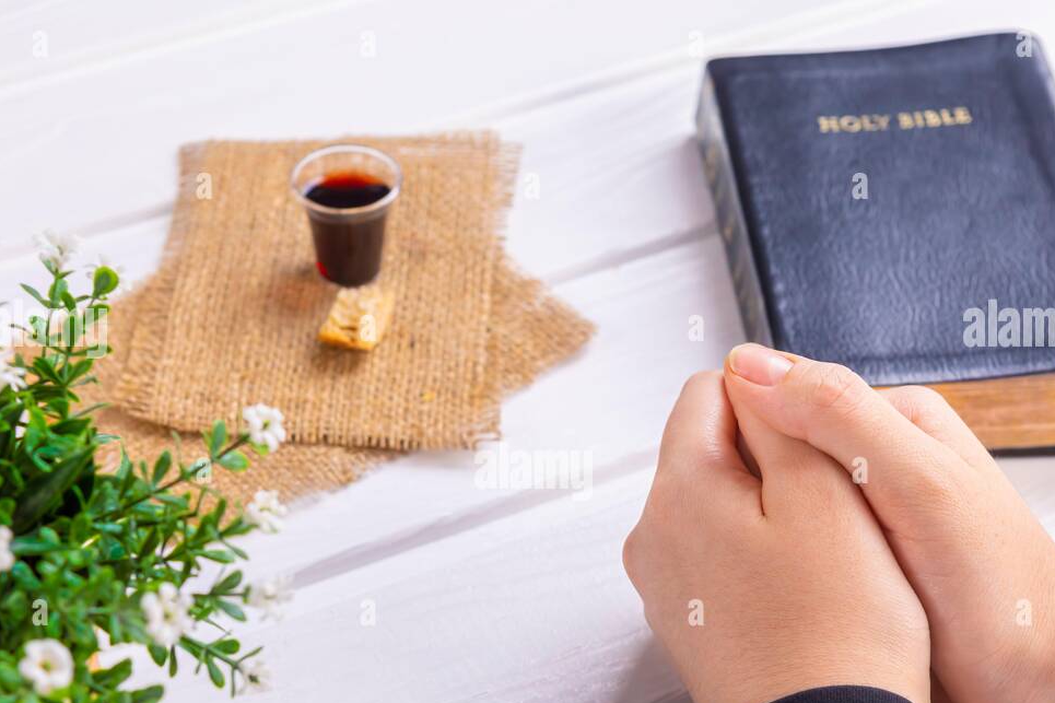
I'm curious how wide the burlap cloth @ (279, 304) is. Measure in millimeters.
About 148 millimetres.
